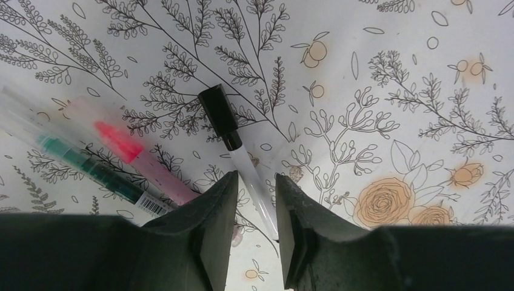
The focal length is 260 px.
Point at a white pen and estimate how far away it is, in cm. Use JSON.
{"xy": [213, 99], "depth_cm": 13.0}
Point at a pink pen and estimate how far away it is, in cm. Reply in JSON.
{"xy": [84, 111], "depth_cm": 13.4}
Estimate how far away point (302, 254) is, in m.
0.07
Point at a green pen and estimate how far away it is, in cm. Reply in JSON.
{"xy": [22, 124], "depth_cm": 12.9}
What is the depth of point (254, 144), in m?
0.15
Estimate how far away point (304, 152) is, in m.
0.15
